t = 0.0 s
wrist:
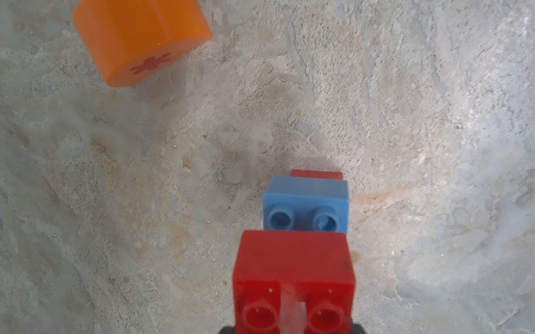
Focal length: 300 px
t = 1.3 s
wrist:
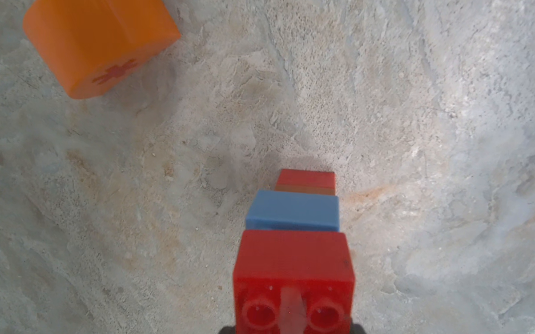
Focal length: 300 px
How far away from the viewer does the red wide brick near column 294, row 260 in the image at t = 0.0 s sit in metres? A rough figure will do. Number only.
0.08
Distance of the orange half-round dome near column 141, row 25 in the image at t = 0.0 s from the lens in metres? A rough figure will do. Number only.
0.14
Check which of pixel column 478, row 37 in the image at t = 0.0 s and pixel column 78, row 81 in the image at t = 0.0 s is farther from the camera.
pixel column 78, row 81 in the image at t = 0.0 s
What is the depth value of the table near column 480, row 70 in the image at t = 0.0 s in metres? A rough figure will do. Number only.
0.14
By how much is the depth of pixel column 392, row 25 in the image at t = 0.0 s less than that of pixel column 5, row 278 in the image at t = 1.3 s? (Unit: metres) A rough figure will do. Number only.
0.11
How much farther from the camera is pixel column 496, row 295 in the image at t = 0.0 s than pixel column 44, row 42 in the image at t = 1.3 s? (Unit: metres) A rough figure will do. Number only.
0.04
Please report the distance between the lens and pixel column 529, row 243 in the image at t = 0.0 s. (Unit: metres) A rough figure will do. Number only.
0.16
